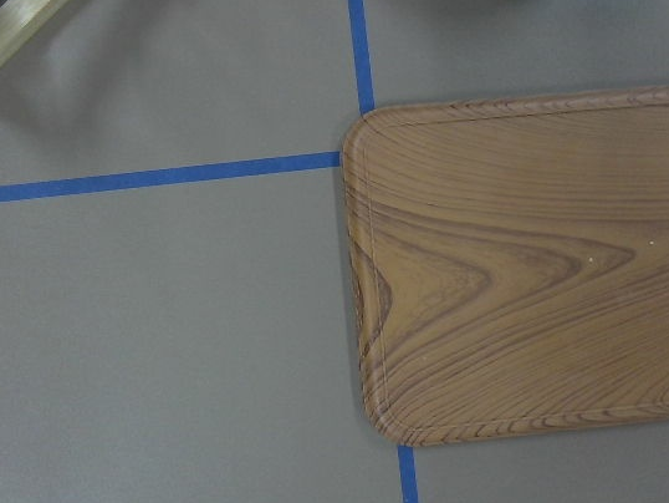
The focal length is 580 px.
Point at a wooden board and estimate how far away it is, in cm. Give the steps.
Location: (522, 267)
Edge pixels: (517, 101), (539, 431)
Size in pixels = √((539 - 517)² + (431 - 101)²) = 331 px
Actual size ≈ 21.1 cm
Distance = focal length × actual size / size in pixels = 580 × 21.1 / 331 = 37.0 cm
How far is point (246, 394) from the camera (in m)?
0.38
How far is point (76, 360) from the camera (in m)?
0.37
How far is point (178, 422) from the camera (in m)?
0.37
